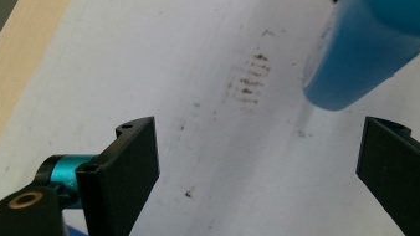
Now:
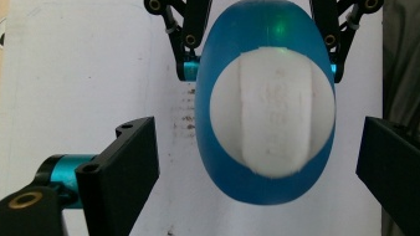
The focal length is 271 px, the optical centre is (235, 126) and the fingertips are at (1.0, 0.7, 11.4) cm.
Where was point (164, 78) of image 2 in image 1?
[234, 35]
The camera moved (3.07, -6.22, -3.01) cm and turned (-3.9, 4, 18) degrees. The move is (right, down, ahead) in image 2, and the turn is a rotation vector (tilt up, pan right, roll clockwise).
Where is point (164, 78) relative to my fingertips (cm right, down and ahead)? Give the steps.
Match in image 1: (234, 35)
Lens distortion: small
With the camera's turn undone = (234, 35) rotated by (3.9, -4, -18) degrees = (183, 22)
Shift in y = 22 - 78 = -56 px
Pixels from centre = 22 - 126 = -104 px
Depth = (focal length * move down - pixels from centre * move ahead) / shift = (271 * (-6.22) - (-104) * (-3.01)) / (-56) = (-1685.62 - 313.04) / (-56) = -1998.66 / (-56) = 35.7 cm
Right of the camera = (x - centre x) * depth / focal length = (164 - 235) * 35.7 / 271 = -9.4 cm
Down from the camera = (y - centre y) * depth / focal length = (78 - 126) * 35.7 / 271 = -6.3 cm
From the fingertips = (right, down, depth) - fingertips = (-9.4, -6.3, 35.7) - (1.0, 0.7, 11.4) = (-10.4, -7.0, 24.3) cm
Would the fingertips close on that exact spot? no
